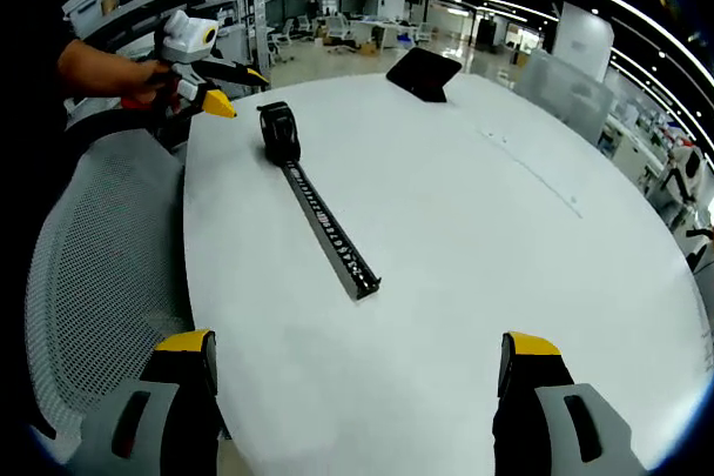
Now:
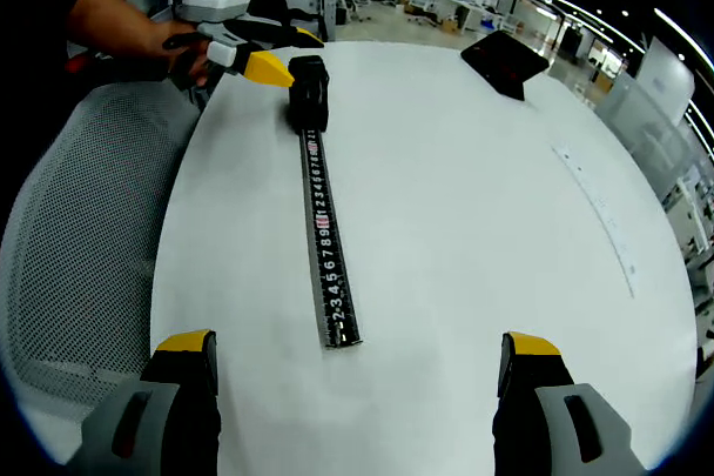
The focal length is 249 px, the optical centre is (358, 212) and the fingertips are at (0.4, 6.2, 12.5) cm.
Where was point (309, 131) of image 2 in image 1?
[288, 161]
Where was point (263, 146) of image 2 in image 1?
[252, 179]
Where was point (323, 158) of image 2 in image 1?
[306, 179]
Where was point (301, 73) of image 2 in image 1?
[270, 117]
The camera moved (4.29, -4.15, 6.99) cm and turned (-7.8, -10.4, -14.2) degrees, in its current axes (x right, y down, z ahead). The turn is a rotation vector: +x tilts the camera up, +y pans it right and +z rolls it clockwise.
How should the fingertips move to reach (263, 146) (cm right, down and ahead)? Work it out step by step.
In image 1: (252, 179)
Lens distortion: small
Corrected for the turn = (252, 179) rotated by (7.8, 10.4, 14.2) degrees = (314, 127)
Shift in x = 314 - 263 = 51 px
Pixels from centre = 314 - 358 = -44 px
Depth = (focal length × move right - pixels from centre × move ahead) / shift = (249 × 4.29 - (-44) × 6.99) / 51 = (1068.21 - (-307.56)) / 51 = 1375.77 / 51 = 27.0 cm
Right of the camera ≈ -11.2 cm
Down from the camera ≈ -7.8 cm
From the fingertips = (right, down, depth) - fingertips = (-11.2, -7.8, 27.0) - (0.4, 6.2, 12.5) = (-11.6, -14.0, 14.5) cm
Would closing now pinch that exact spot? no
